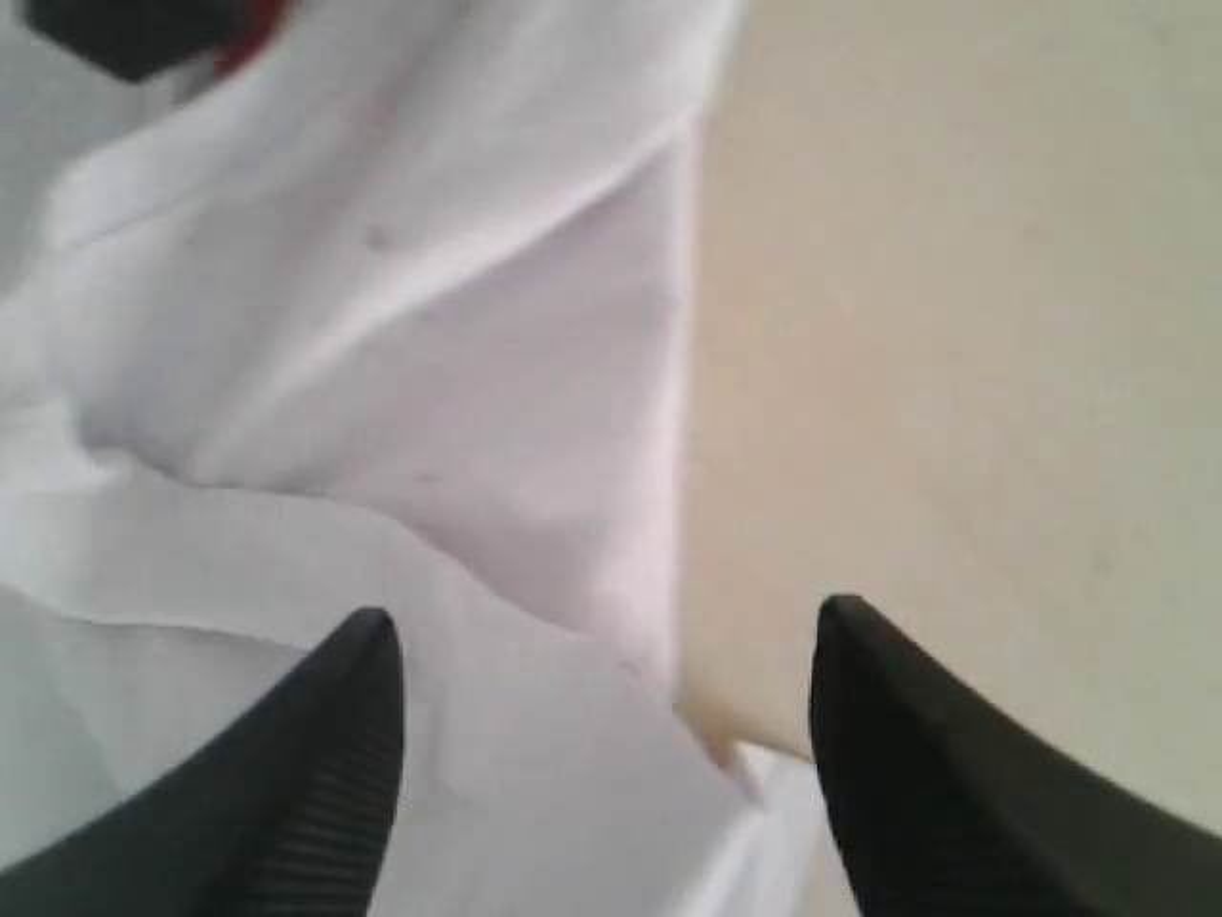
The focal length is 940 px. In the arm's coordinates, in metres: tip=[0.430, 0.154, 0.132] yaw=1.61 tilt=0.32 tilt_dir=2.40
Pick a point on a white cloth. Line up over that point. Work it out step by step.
White cloth: pixel (354, 316)
Going straight down, the gripper lands at: (494, 481)
Offset right in the image ≈ -0.034 m
Offset up in the image ≈ 0.042 m
Image right, in the arm's axes = (cos(yaw), sin(yaw)) = (cos(1.61), sin(1.61)) = (-0.039, 0.999)
Image up, in the arm's axes = (-sin(yaw), cos(yaw)) = (-0.999, -0.039)
Move = offset right × image right + offset up × image up = -0.034 × (-0.039, 0.999) + 0.042 × (-0.999, -0.039) = (-0.041, -0.036) m
Target = tip + move = (0.430, 0.154) + (-0.041, -0.036) = (0.389, 0.118) m
Distance to move = √((-0.041)² + (-0.036)²) = 0.055 m
Lined up before the move (within 0.02 m)? 0.055 ≥ 0.02, so no
